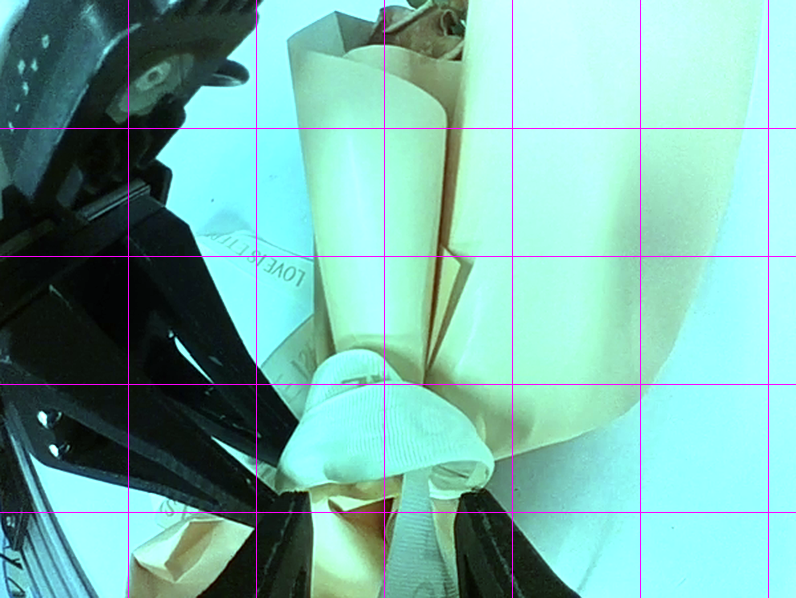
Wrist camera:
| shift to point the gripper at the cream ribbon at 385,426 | 0.1 centimeters to the left, 1.6 centimeters up |
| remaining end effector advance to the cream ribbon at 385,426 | 1.2 centimeters |
